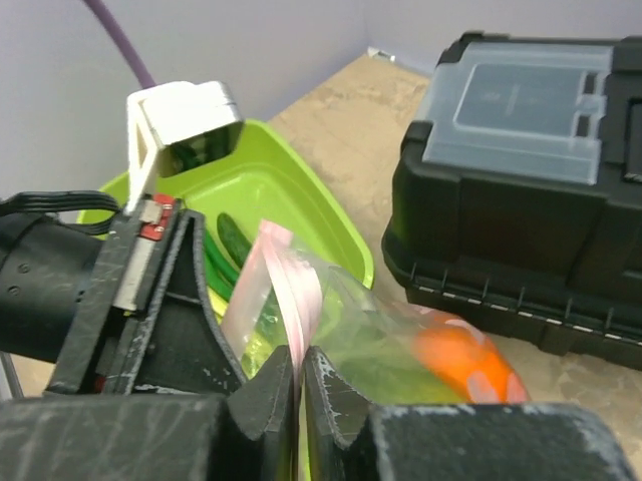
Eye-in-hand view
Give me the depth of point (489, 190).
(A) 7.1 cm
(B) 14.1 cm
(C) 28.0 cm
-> (C)
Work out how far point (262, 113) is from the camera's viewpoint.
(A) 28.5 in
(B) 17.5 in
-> (A)
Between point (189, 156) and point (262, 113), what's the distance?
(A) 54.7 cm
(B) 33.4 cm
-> (A)
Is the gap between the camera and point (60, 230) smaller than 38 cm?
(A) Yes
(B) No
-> (A)
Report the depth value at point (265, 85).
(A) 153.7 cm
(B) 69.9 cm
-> (B)
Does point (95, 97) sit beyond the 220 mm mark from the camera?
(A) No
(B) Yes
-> (B)
